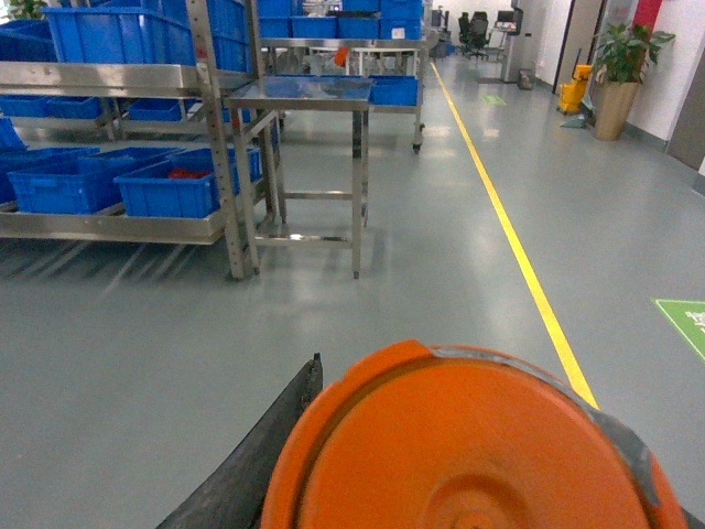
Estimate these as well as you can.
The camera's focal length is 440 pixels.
pixel (496, 490) camera distance = 0.069 meters.
the orange cap at (462, 441) observed depth = 0.072 meters.
pixel (160, 196) depth estimate = 1.732 meters.
